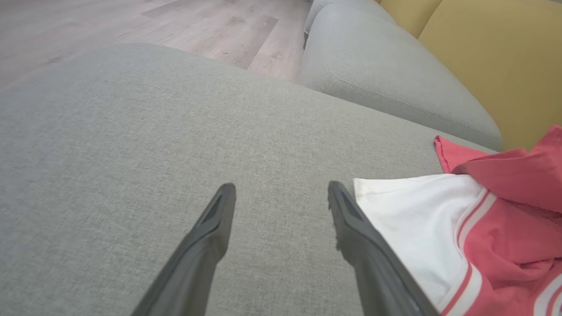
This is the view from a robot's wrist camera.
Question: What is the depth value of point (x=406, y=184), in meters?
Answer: About 0.246 m from the camera.

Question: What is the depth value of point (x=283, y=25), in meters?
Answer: About 2.054 m from the camera.

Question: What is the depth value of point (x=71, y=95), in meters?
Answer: About 0.245 m from the camera.

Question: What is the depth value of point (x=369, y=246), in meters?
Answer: About 0.070 m from the camera.

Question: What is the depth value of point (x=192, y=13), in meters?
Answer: About 1.638 m from the camera.

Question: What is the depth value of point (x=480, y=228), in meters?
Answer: About 0.209 m from the camera.

